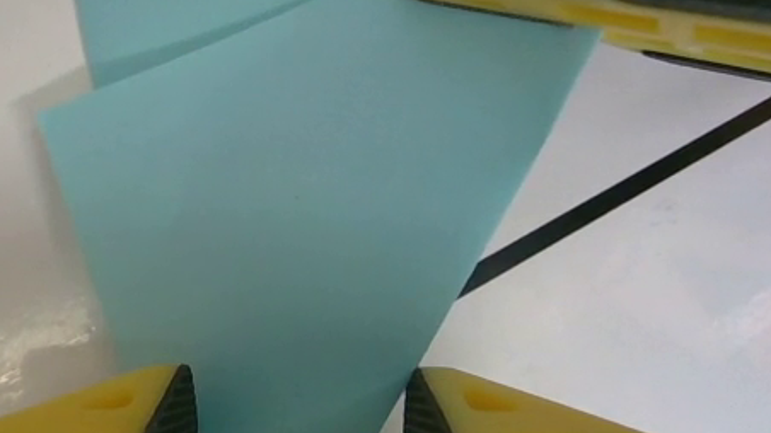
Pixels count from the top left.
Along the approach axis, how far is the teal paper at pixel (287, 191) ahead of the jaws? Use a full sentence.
Only counting the approach direction, the teal paper at pixel (287, 191) is forward of the fingertip plane by 3.2 cm.

